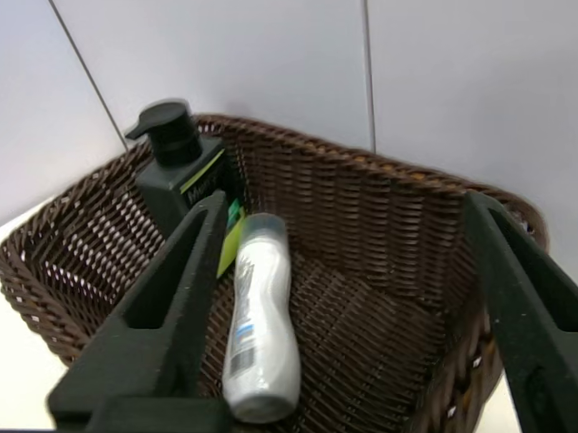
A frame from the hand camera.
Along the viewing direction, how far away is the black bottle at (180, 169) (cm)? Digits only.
28.2

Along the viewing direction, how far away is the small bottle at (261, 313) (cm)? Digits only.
25.9

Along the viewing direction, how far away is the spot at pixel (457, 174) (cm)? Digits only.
22.9

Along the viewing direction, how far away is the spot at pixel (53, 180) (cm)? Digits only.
51.8

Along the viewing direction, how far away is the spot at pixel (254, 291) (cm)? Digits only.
27.3

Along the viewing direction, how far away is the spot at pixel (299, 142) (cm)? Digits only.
29.3

